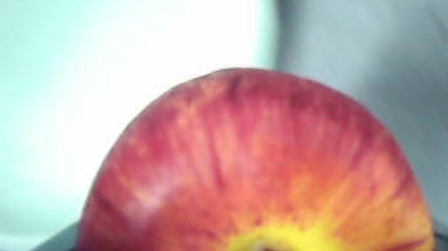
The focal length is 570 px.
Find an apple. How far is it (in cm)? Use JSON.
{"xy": [255, 233], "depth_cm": 10.1}
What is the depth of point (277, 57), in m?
0.272
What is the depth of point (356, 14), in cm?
26.9
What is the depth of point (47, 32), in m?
0.284
